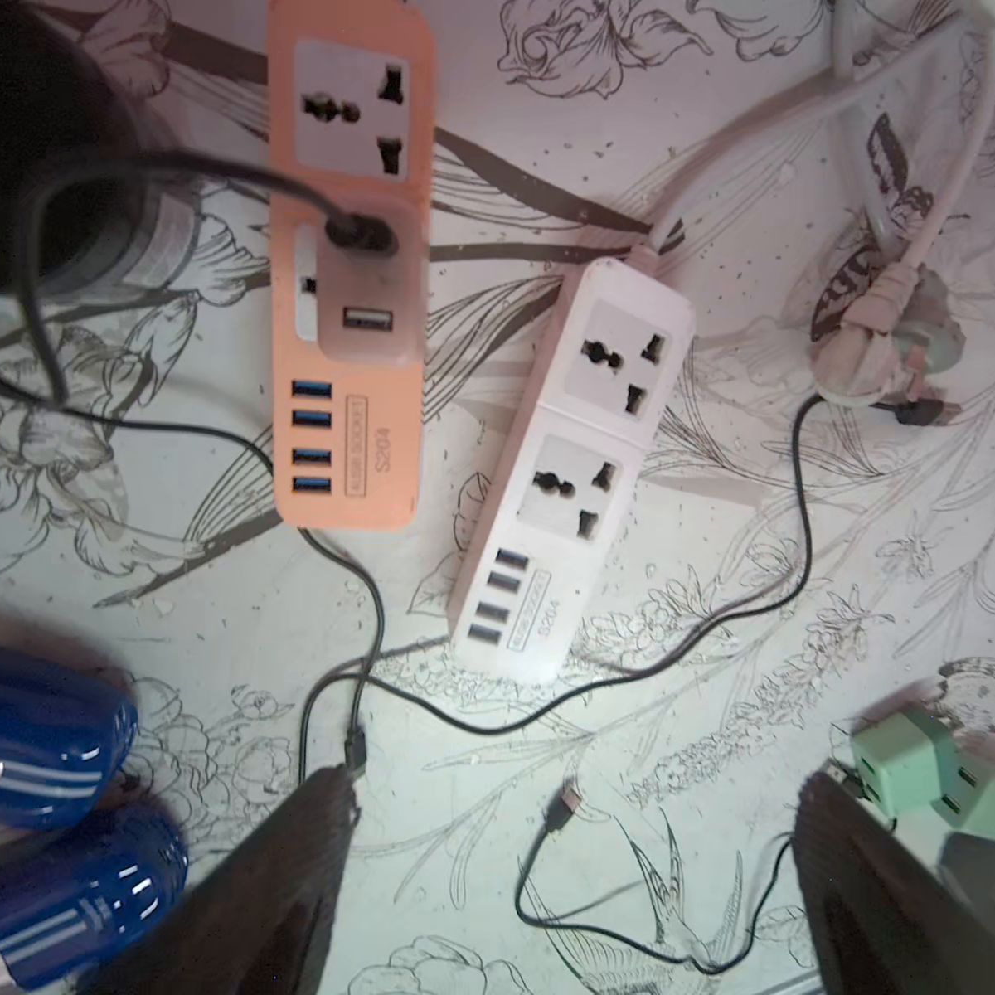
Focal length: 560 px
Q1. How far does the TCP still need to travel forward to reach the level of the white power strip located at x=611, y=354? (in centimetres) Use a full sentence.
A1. The along-axis distance from the fingertips to the white power strip located at x=611, y=354 works out to 14.9 centimetres.

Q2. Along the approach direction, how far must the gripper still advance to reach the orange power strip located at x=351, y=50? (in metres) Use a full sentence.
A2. Depth-wise, along the approach, the orange power strip located at x=351, y=50 lies in front of the fingers by 0.145 metres.

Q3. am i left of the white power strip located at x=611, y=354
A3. Yep

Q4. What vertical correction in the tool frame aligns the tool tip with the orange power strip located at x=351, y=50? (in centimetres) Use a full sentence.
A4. For the arm to point straight at the orange power strip located at x=351, y=50, its up/down shift in gripper coordinates is 12.3 centimetres up.

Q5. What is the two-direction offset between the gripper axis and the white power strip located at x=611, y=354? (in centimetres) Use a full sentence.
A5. The sideways and vertical offset from the gripper's axis to the white power strip located at x=611, y=354 is 1.3 centimetres right and 3.4 centimetres up.

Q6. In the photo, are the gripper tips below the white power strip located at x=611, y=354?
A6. Yep.

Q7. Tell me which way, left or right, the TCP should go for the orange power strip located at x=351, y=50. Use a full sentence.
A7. With the gripper as reference, the orange power strip located at x=351, y=50 sits to the left.

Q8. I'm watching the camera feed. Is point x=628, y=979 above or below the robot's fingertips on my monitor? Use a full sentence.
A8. Point x=628, y=979 appears below the robot's fingertips in the photo.

